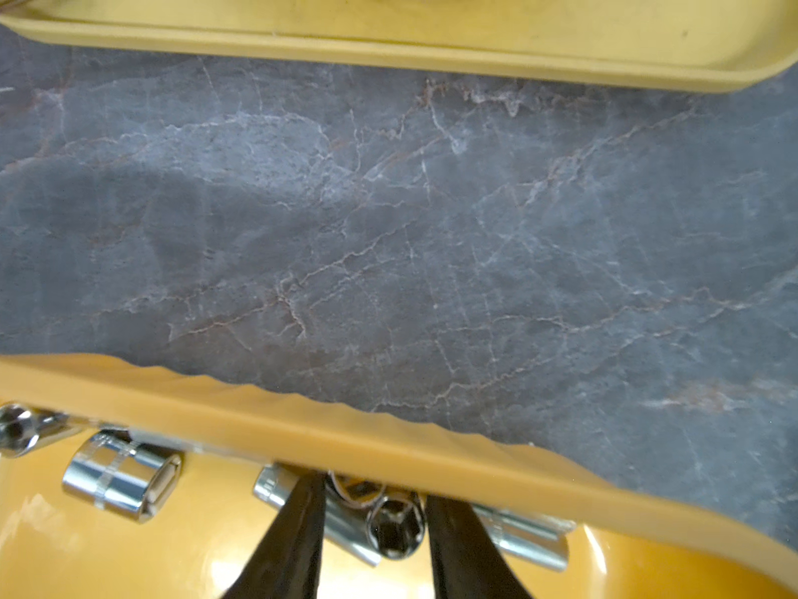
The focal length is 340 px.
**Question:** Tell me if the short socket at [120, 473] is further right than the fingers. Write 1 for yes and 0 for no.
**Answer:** 0

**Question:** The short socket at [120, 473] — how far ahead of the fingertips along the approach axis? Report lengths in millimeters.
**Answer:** 6

